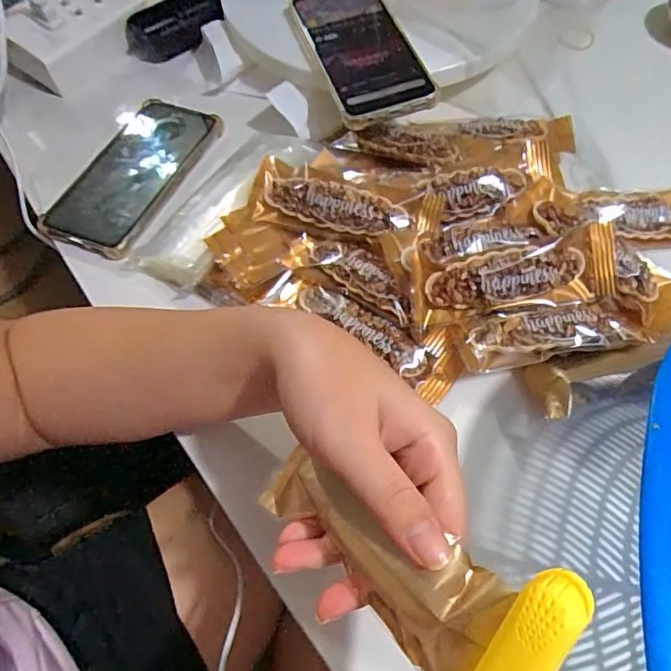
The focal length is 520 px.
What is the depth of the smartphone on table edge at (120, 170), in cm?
43.5
